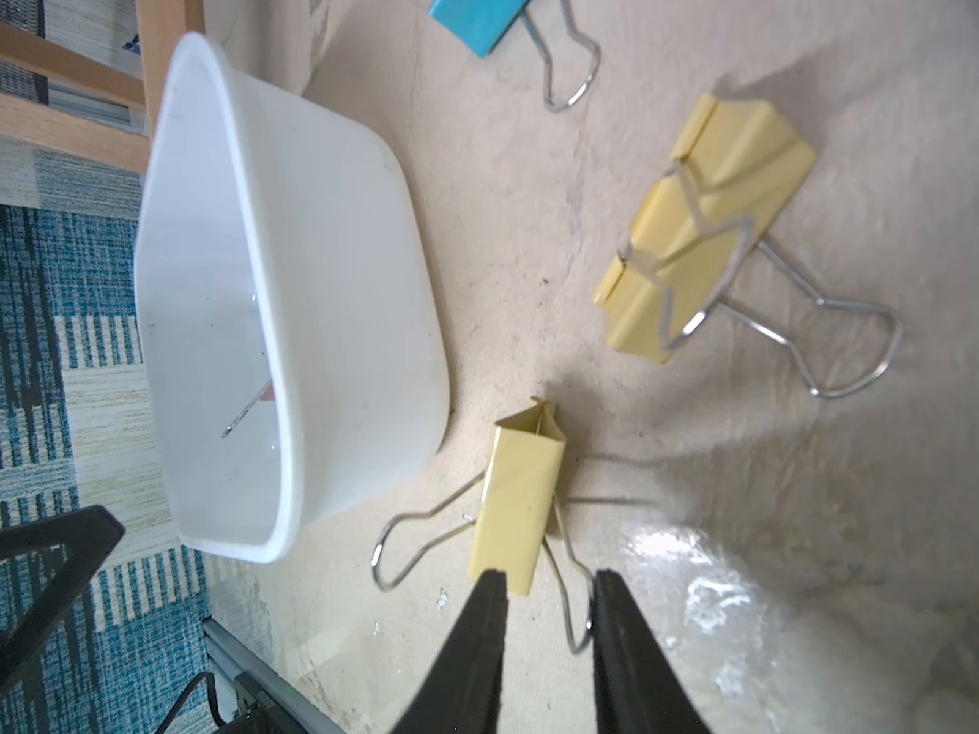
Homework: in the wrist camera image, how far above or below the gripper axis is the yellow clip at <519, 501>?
up 0.5 centimetres
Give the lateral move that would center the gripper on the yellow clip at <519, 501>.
left 0.9 centimetres
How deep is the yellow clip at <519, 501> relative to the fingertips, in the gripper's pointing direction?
2.4 centimetres
